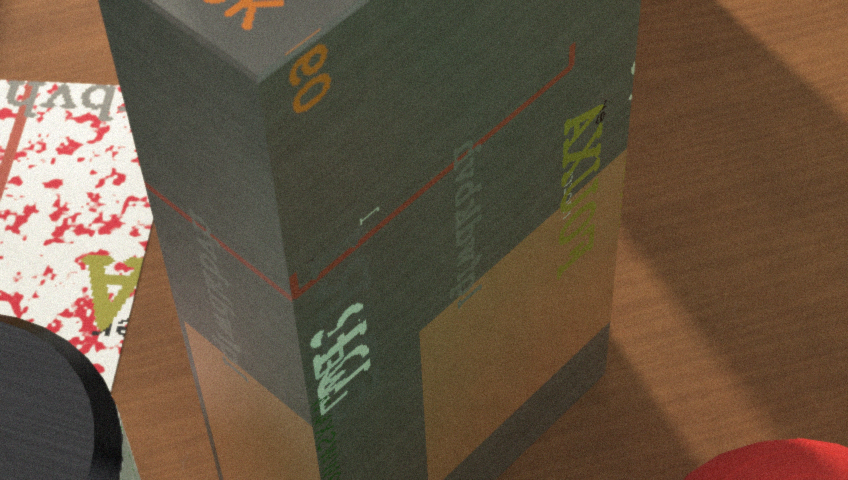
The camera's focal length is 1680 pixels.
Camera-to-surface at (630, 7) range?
About 33.1 centimetres.
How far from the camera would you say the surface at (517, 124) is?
About 32.2 centimetres.
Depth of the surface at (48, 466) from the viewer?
About 28.4 centimetres.
